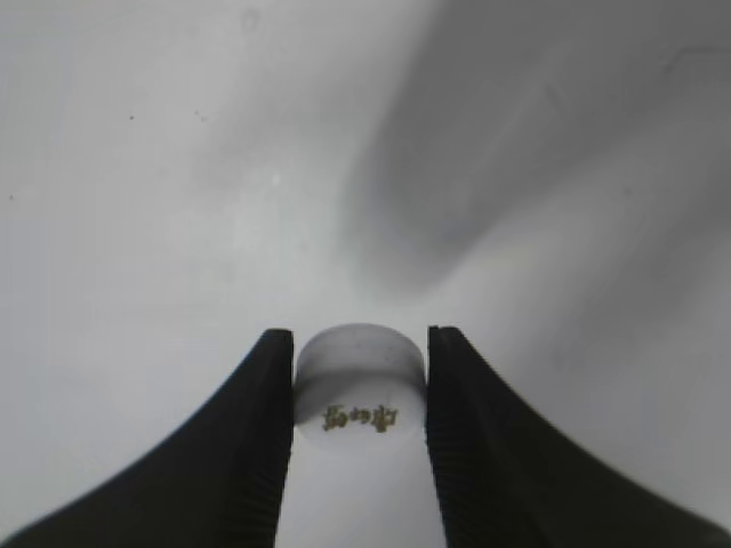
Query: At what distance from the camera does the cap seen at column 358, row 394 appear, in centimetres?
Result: 11.3 centimetres
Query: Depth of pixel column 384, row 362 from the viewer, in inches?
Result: 4.4 inches
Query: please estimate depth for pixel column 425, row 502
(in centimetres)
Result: 20.2 centimetres
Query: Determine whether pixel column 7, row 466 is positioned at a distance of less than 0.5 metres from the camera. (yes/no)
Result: Yes
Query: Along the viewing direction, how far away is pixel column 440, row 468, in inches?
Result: 4.1 inches
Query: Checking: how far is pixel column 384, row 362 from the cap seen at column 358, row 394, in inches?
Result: 0.3 inches
